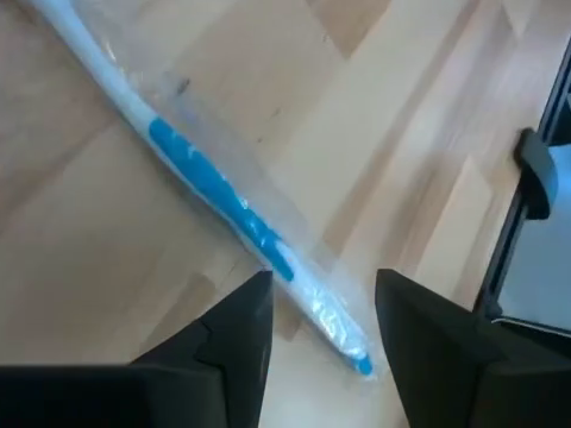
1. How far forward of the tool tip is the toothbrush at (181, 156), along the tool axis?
0.6 centimetres
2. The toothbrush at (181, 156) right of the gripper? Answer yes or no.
no
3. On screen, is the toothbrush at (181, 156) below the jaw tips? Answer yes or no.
no
